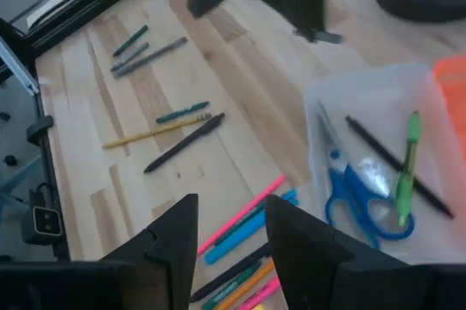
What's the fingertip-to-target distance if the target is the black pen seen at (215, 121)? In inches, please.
~11.9 inches
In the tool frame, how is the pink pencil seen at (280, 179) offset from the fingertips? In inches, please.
right: 3.2 inches, then down: 3.6 inches, then forward: 8.5 inches
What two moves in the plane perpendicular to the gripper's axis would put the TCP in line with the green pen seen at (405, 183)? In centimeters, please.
right: 19.0 centimeters, then down: 6.8 centimeters
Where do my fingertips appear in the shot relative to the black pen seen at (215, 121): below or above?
below
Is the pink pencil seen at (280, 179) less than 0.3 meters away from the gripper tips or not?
yes
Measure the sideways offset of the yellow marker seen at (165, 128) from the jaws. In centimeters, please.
left: 7.2 centimeters
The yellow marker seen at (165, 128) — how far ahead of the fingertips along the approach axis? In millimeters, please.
~321 millimeters
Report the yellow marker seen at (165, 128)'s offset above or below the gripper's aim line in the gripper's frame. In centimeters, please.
down: 5.5 centimeters
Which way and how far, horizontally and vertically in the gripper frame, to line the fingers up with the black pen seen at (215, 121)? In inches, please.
right: 0.1 inches, then down: 1.5 inches
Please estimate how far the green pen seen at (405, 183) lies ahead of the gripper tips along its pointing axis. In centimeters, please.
~15.7 centimeters
